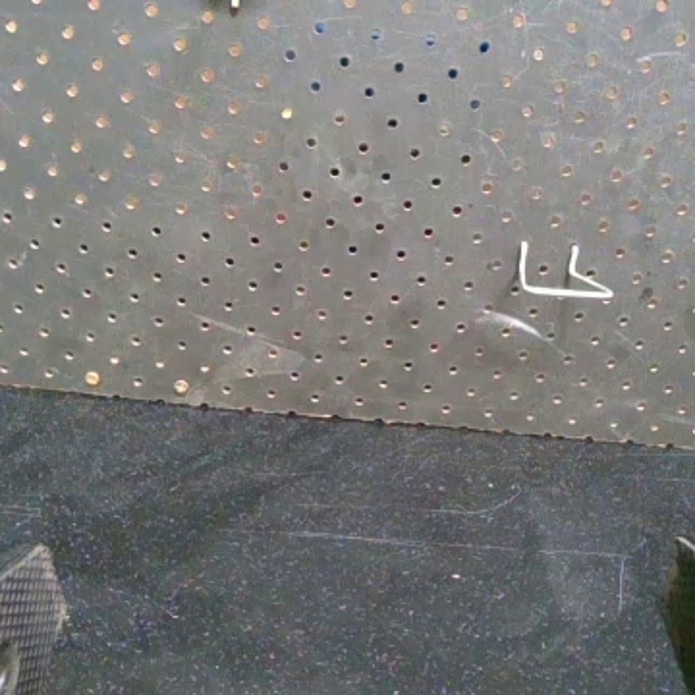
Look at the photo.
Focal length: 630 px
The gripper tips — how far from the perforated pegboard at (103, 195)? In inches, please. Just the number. 11.2
